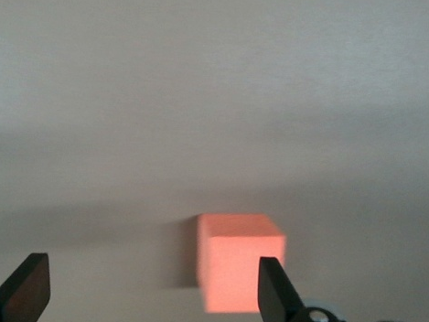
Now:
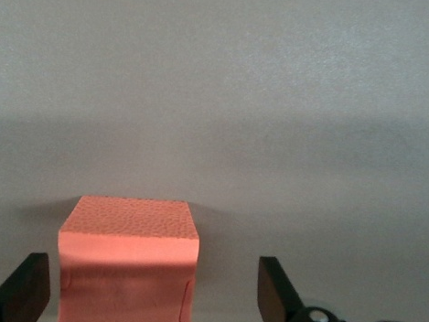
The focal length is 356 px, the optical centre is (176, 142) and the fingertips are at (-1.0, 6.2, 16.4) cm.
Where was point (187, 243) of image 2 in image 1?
[275, 240]
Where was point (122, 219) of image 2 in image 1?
[234, 226]
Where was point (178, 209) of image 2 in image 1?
[263, 217]
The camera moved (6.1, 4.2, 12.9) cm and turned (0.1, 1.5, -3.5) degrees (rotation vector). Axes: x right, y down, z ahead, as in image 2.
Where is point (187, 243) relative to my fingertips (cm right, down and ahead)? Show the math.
Same point in image 1: (275, 240)
Lens distortion: small
Corrected for the turn = (275, 240) rotated by (-0.1, -1.5, 3.5) degrees = (259, 246)
Disparity in x = 259 - 187 = 72 px
Pixels from centre = 259 - 176 = 83 px
Depth = (focal length * move right - pixels from centre * move ahead) / disparity = (356 * 6.1 - 83 * 12.9) / 72 = (2171.6 - 1070.7) / 72 = 1100.9 / 72 = 15.3 cm
Right of the camera = (x - centre x) * depth / focal length = (187 - 176) * 15.3 / 356 = 0.5 cm
Down from the camera = (y - centre y) * depth / focal length = (243 - 142) * 15.3 / 356 = 4.3 cm
Offset = (right, down, depth) - fingertips = (0.5, 4.3, 15.3) - (-1.0, 6.2, 16.4) = (1.5, -1.9, -1.1) cm
Is that point where the fingertips would close? no
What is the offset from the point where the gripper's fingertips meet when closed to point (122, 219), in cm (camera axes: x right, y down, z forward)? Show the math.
Same point in image 1: (234, 226)
Lens distortion: small
Corrected for the turn = (234, 226) rotated by (-0.1, -1.5, 3.5) degrees = (219, 229)
Disparity in x = 219 - 122 = 97 px
Pixels from centre = 219 - 176 = 43 px
Depth = (focal length * move right - pixels from centre * move ahead) / disparity = (356 * 6.1 - 43 * 12.9) / 97 = (2171.6 - 554.7) / 97 = 1616.9 / 97 = 16.7 cm
Right of the camera = (x - centre x) * depth / focal length = (122 - 176) * 16.7 / 356 = -2.5 cm
Down from the camera = (y - centre y) * depth / focal length = (219 - 142) * 16.7 / 356 = 3.6 cm
Offset = (right, down, depth) - fingertips = (-2.5, 3.6, 16.7) - (-1.0, 6.2, 16.4) = (-1.5, -2.6, 0.3) cm
Is that point where the fingertips would close? no
